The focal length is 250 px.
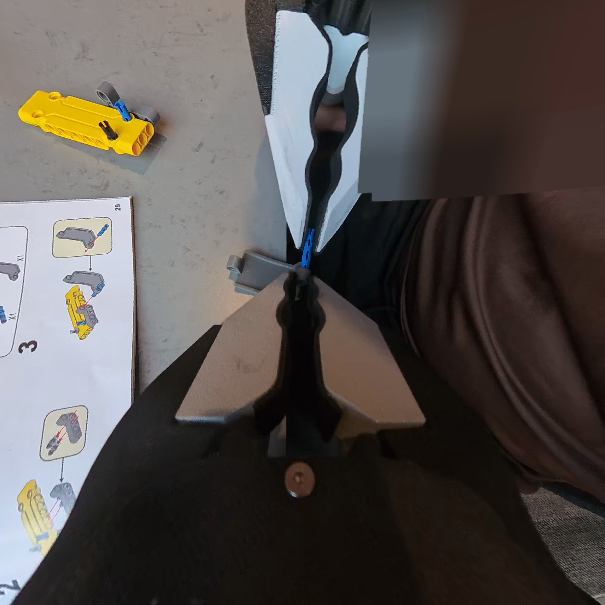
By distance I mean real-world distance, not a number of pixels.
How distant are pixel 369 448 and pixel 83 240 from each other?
174 mm

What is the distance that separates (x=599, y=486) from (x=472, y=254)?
7.37 inches

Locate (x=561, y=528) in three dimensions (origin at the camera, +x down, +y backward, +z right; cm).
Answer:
(74.3, -83.4, 85.0)

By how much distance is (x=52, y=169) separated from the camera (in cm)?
15.0

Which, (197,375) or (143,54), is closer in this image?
(197,375)

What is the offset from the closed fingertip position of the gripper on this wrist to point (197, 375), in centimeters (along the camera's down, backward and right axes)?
(3.7, 7.6, -3.1)

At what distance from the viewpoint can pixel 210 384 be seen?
0.239 ft

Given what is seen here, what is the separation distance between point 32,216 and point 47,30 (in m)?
0.146

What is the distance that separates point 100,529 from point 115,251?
137 mm

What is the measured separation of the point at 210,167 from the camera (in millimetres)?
169

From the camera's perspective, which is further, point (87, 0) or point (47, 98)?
point (87, 0)

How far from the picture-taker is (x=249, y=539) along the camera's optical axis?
4.2cm

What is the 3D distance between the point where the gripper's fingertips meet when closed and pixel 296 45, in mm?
107

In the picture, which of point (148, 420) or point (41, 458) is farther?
point (41, 458)

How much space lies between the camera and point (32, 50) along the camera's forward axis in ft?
0.551

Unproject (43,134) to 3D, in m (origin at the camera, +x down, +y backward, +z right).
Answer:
(-0.102, -0.154, -0.158)

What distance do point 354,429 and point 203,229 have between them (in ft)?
0.463

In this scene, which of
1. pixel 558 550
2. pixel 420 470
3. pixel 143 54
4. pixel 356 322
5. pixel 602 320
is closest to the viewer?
pixel 420 470

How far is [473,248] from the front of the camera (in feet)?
0.671

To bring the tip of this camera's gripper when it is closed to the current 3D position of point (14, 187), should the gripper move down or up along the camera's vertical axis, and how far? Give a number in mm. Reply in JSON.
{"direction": "up", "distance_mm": 50}

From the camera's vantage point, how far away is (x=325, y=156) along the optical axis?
0.192 meters

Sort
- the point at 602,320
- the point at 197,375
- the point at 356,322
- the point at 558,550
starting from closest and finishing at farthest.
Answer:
1. the point at 197,375
2. the point at 356,322
3. the point at 602,320
4. the point at 558,550

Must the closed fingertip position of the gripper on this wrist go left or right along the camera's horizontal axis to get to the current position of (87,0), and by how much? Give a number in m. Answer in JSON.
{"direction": "left", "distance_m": 0.158}

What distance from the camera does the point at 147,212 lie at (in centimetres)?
15.4

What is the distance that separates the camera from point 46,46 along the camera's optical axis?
6.72 inches

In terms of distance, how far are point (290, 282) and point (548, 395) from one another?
0.194 meters

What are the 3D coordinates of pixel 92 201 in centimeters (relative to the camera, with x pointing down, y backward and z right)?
(-5.8, -14.7, -12.2)
